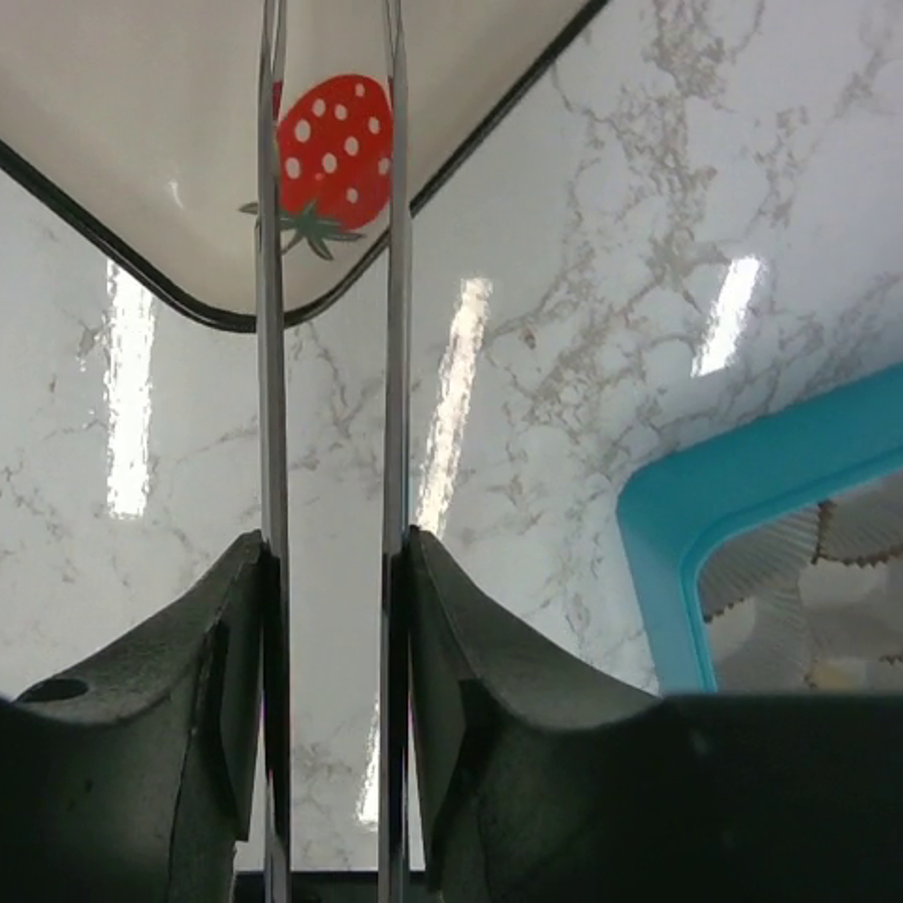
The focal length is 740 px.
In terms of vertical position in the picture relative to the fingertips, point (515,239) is further up.
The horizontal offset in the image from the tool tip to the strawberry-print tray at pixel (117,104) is 0.072 m to the left.
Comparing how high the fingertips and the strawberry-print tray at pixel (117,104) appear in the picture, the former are lower.
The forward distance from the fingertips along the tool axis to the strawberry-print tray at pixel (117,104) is 0.160 m.
